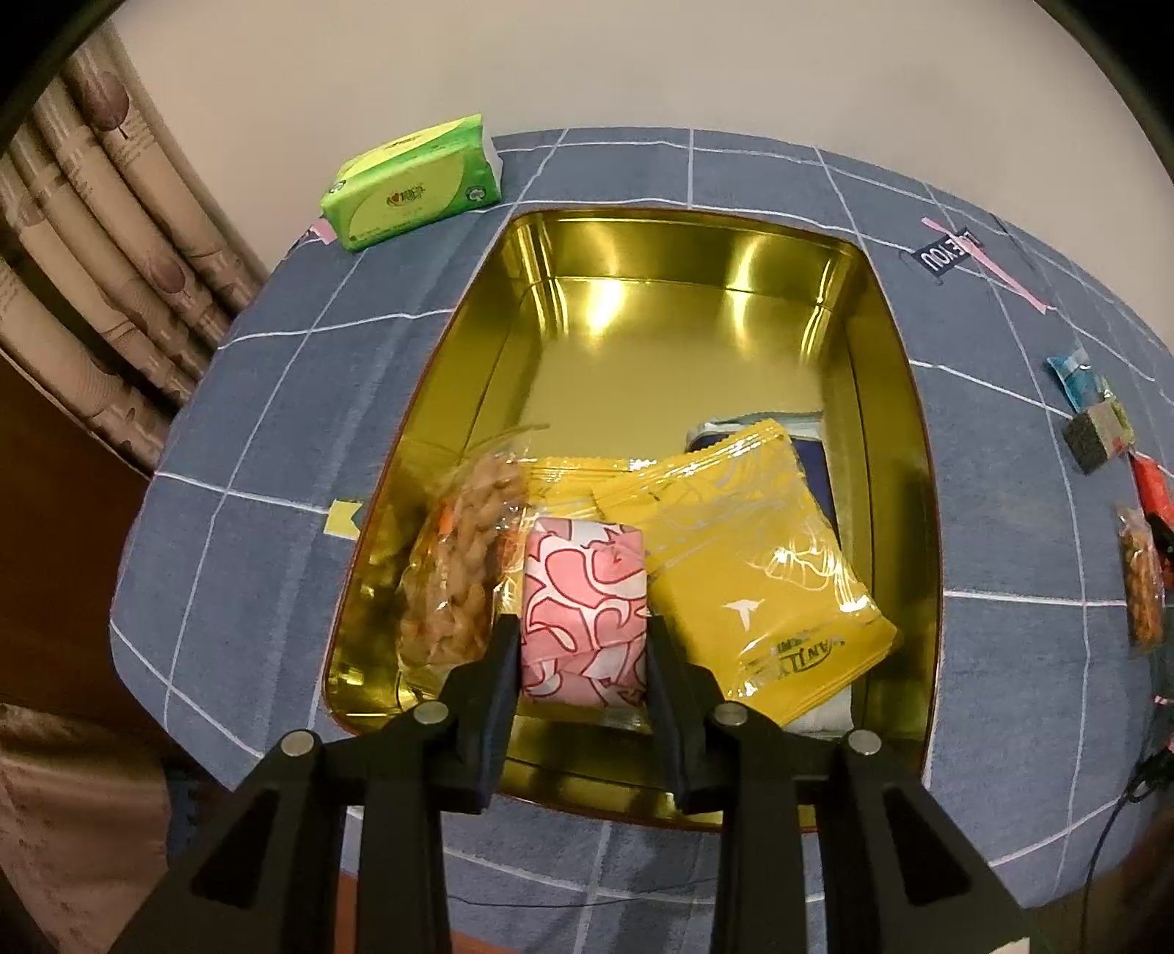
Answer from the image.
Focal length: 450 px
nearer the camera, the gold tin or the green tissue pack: gold tin
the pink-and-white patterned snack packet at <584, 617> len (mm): 48
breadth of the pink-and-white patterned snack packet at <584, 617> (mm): 30
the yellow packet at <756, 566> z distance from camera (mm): 121
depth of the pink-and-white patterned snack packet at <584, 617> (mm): 105
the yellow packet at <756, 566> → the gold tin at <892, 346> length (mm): 109
